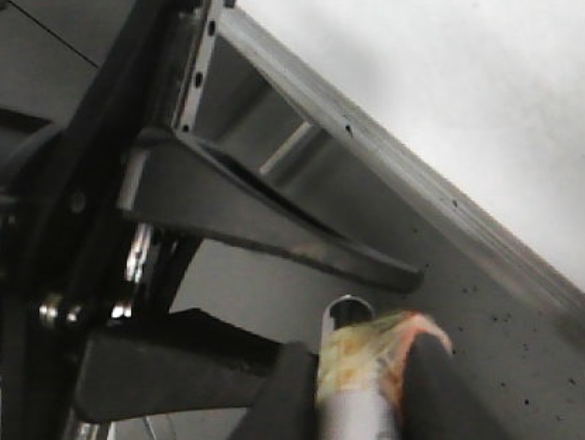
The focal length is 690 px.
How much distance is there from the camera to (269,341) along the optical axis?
194 millimetres

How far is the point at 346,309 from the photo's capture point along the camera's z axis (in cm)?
15.8

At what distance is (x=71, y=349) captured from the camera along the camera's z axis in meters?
0.177

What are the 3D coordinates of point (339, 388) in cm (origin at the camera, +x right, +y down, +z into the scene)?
(0.7, 2.7, 11.0)

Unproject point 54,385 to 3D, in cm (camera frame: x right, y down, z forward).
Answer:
(-5.8, 4.0, 17.7)

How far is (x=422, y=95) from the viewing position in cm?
25.9

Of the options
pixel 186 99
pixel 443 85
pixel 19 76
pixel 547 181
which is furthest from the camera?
pixel 19 76

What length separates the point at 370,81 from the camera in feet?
0.924

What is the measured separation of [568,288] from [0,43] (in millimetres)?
948

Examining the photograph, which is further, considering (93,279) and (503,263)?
(503,263)

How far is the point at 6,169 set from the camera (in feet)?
0.546

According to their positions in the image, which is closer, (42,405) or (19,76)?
(42,405)

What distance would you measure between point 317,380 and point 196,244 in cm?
10.9

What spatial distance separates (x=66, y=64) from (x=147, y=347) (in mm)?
990

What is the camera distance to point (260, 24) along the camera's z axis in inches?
13.24

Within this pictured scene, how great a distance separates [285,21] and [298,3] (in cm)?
1.5

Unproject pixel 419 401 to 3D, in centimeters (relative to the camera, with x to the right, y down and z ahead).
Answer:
(1.7, 2.4, 8.9)

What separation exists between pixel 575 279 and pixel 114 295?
0.486ft

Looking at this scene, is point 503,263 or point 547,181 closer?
point 547,181

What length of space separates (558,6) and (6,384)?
0.589ft

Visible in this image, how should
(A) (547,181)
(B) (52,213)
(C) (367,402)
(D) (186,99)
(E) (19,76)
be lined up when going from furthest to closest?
(E) (19,76) > (A) (547,181) > (D) (186,99) > (B) (52,213) > (C) (367,402)

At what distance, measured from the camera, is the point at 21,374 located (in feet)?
0.547

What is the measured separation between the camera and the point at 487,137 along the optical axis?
240mm
